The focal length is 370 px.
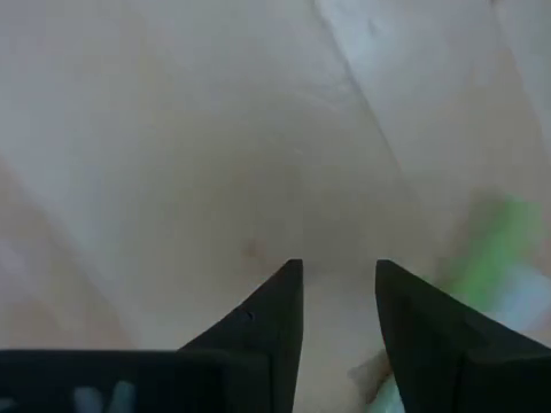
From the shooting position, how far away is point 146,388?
0.123ft

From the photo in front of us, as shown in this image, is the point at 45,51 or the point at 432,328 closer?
the point at 432,328

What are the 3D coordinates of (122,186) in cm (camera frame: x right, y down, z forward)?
(-4.3, -0.6, 11.0)

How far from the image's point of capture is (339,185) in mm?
110

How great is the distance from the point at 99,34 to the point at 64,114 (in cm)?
2.3

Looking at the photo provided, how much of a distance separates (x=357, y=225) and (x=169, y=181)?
57 mm

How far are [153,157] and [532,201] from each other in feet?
0.381

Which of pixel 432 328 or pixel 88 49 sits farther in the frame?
pixel 88 49

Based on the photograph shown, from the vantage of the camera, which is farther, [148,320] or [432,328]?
[148,320]

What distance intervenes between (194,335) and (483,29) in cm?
12.6

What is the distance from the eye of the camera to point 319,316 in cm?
11.7

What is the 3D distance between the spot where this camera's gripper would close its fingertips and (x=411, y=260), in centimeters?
2.4

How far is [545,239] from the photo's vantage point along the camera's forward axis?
0.113 m

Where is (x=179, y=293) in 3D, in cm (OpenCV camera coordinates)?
(-2.9, 2.6, 11.6)

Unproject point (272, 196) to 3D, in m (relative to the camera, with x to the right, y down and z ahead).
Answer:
(-0.001, -0.003, 0.111)

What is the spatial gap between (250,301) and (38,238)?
0.072m

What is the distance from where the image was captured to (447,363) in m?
0.061

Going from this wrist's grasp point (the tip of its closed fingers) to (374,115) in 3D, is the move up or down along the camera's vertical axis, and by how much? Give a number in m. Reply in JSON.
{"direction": "up", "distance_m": 0.046}

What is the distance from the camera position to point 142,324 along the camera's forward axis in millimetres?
117

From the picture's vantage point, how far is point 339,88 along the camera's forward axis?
0.345ft

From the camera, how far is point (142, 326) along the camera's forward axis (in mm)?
118

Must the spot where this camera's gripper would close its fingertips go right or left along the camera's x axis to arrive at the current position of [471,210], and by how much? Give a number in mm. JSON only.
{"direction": "right", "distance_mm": 41}

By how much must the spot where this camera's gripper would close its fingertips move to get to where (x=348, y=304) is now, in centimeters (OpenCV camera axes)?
(0.3, 1.2, 0.9)

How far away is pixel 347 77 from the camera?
0.105 metres

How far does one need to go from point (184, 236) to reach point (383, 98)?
71mm
